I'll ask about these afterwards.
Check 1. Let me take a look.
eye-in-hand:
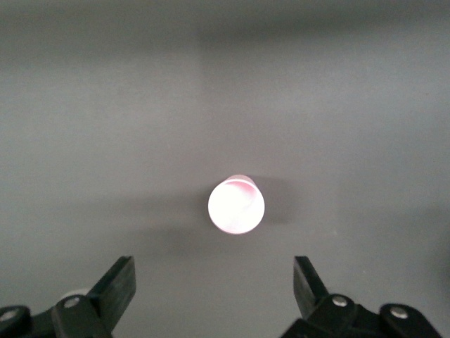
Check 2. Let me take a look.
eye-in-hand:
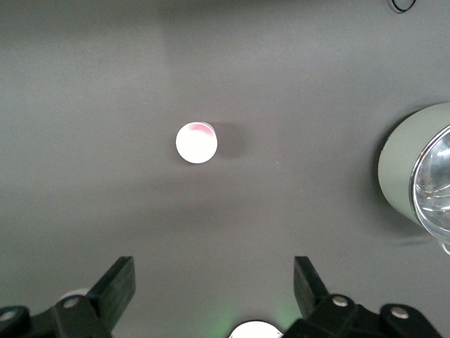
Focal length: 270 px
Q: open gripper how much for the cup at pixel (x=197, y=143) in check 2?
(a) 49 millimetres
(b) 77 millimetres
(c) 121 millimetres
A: (b) 77 millimetres
